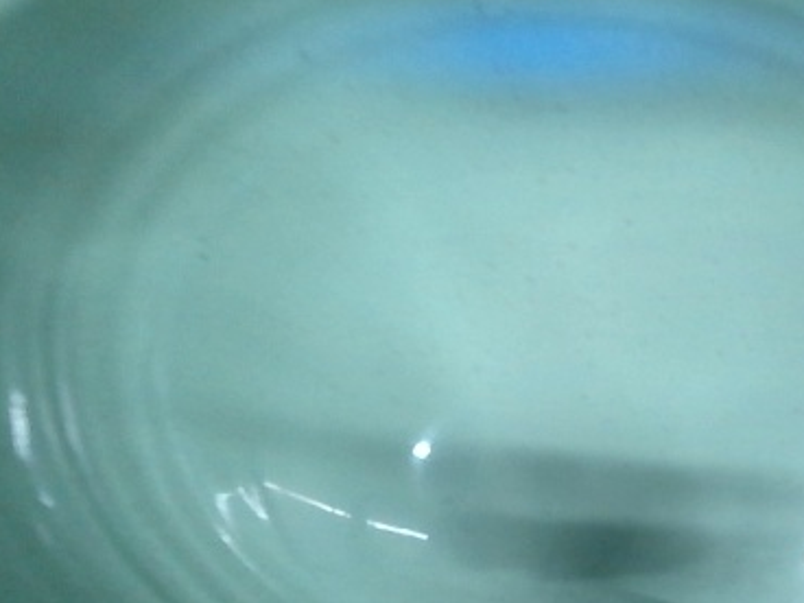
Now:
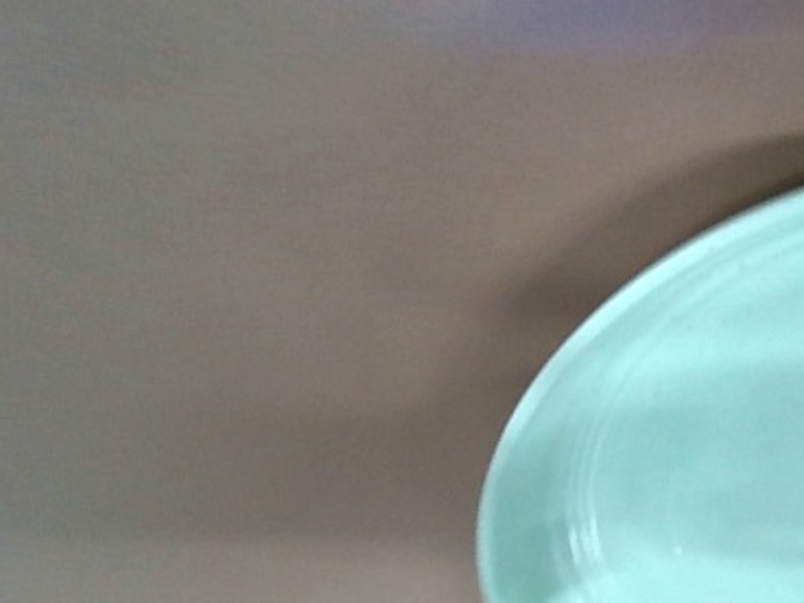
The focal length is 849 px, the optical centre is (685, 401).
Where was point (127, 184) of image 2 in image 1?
out of view
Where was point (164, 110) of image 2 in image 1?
out of view
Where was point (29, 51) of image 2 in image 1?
out of view
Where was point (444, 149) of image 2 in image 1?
out of view
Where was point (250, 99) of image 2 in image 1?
out of view
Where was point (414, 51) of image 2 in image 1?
out of view
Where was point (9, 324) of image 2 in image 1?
out of view
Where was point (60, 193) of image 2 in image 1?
out of view
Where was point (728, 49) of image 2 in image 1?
out of view
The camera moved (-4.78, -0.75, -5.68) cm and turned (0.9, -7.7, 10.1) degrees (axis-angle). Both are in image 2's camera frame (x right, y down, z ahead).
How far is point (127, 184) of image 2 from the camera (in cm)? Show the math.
Same point in image 1: out of view, so can't triangulate
Estimated depth ≈ 15.8 cm
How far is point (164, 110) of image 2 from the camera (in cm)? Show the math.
Same point in image 1: out of view, so can't triangulate
Estimated depth ≈ 15.0 cm
